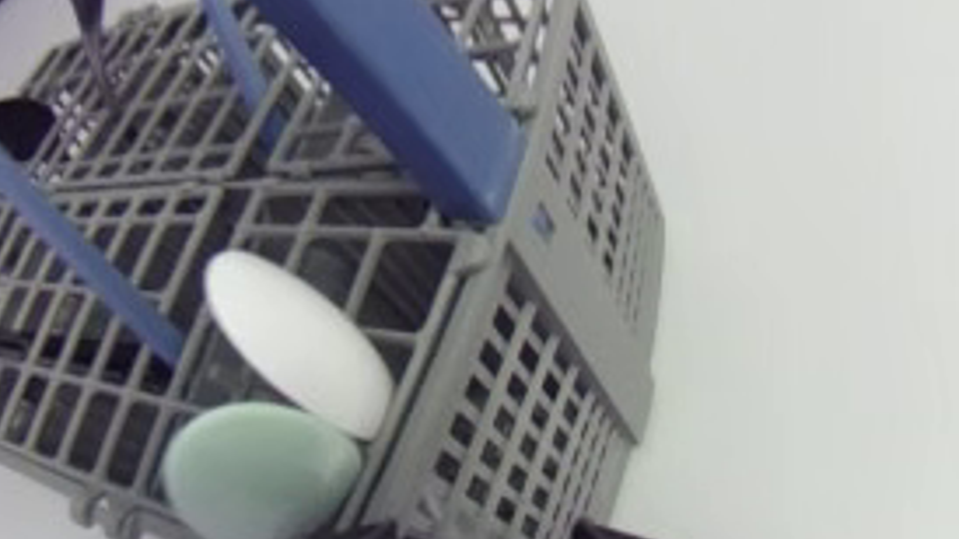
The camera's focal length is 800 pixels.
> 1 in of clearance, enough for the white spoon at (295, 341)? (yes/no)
yes
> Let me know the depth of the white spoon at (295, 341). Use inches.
4.4 in
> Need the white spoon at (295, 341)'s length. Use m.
0.035 m
